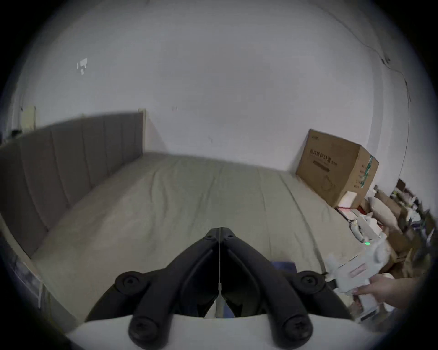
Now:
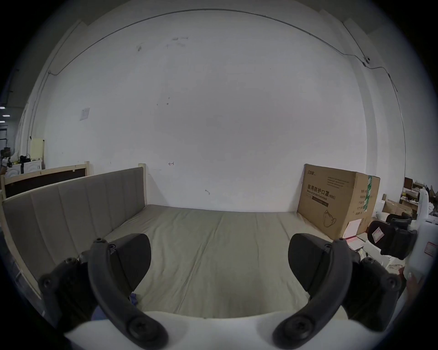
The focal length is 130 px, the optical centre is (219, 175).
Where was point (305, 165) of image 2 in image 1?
[310, 130]
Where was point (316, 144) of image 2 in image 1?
[323, 112]
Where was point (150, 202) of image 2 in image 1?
[149, 148]
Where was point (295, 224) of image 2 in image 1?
[295, 183]
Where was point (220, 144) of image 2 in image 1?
[228, 92]
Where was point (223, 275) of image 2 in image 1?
[231, 218]
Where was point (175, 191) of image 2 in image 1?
[176, 137]
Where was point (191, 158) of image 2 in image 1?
[197, 104]
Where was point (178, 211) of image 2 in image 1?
[179, 158]
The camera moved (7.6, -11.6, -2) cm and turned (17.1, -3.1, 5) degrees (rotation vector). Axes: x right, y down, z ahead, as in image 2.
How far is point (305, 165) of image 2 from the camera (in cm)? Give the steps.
In image 1: (310, 130)
Lens distortion: too large to triangulate
Depth ≈ 111.0 cm
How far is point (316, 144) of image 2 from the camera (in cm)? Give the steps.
In image 1: (323, 112)
Lens distortion: too large to triangulate
Depth ≈ 107.6 cm
